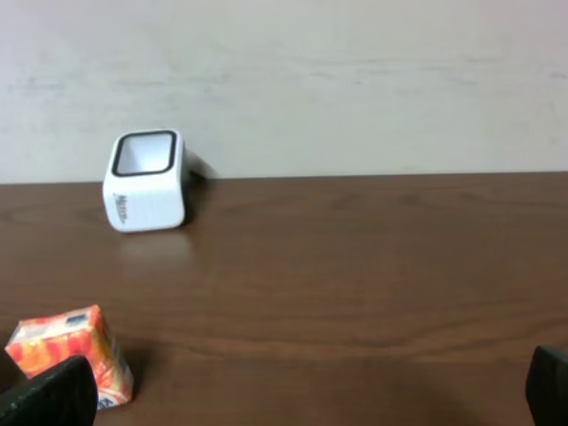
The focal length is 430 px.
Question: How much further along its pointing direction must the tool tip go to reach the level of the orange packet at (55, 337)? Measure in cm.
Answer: 13.3 centimeters.

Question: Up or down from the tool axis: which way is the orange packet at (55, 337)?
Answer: Down.

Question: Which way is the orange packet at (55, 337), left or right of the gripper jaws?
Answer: Left.

